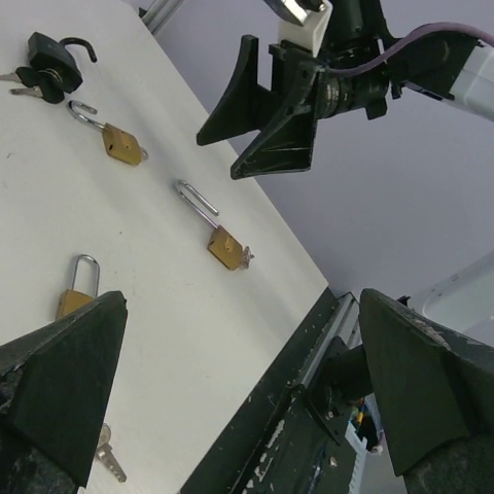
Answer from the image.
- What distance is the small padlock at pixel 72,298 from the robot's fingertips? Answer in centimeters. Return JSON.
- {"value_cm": 20.0}
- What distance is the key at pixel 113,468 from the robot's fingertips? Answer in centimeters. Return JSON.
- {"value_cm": 19.0}
